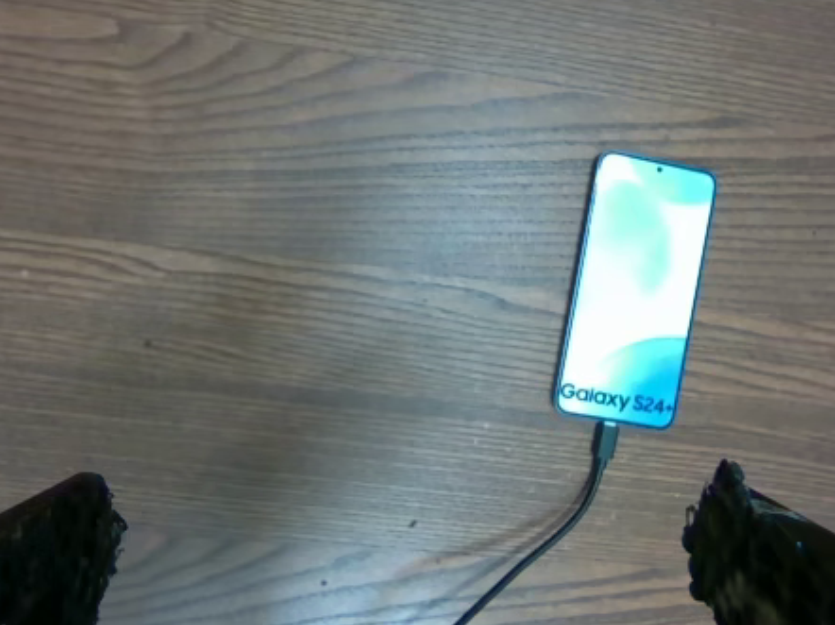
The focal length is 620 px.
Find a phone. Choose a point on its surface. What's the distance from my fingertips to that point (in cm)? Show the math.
Where the fingertips would meet: at (408, 510), depth ≈ 9.5 cm
Phone: at (650, 195), depth ≈ 36.4 cm
Forward = object depth - fingertip depth = 36.4 - 9.5 = 26.9 cm
Right of the fingertips ≈ 14.1 cm
Down from the fingertips ≈ -9.2 cm
Distance = sqrt(forward^2 + right^2 + down^2) = sqrt(26.9^2 + 14.1^2 + (-9.2)^2) = 31.7 cm
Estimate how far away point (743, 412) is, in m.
0.38
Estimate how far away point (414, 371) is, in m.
0.36
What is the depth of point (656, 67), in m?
0.37
